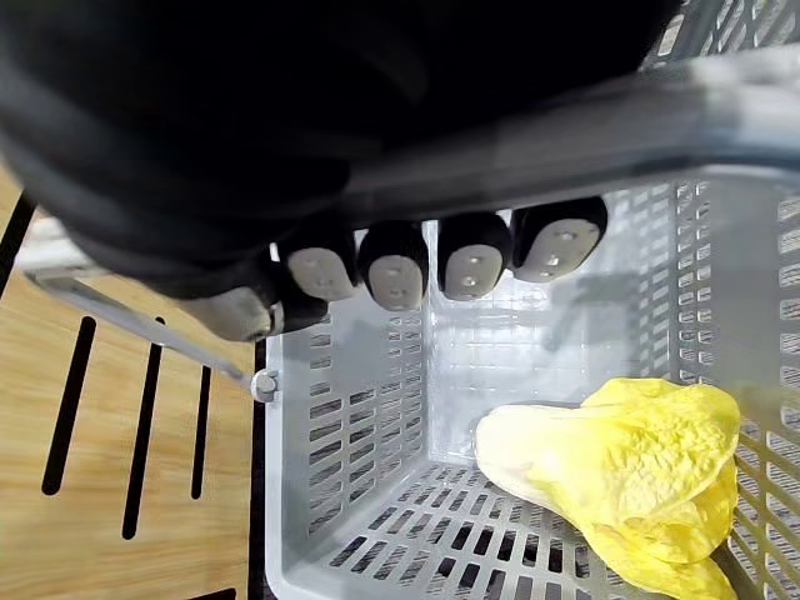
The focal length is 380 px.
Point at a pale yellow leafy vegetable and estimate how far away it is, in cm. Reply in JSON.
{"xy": [634, 465], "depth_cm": 21.4}
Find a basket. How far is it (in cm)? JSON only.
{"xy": [384, 511], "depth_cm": 27.3}
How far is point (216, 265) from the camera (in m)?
0.07
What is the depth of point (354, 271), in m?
0.09
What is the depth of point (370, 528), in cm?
25.7
